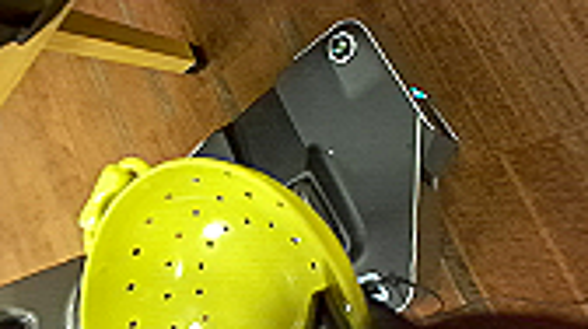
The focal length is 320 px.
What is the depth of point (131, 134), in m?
1.41
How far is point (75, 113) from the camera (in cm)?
160.6
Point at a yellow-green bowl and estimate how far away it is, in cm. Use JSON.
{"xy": [211, 253], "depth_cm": 16.8}
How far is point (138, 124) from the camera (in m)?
1.37
